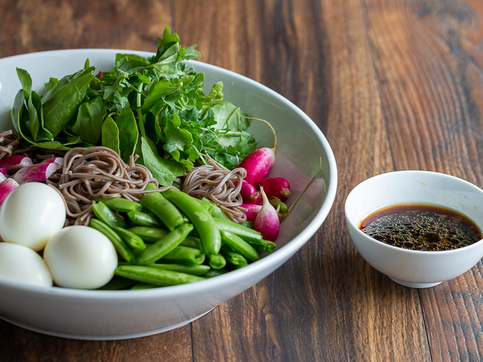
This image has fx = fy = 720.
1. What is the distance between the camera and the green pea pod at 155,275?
44.1 cm
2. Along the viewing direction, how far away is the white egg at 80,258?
43.7 cm
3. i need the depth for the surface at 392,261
49.7 cm
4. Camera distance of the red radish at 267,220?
51.8 cm
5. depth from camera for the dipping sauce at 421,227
53.4 cm
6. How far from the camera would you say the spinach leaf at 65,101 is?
54.9 cm
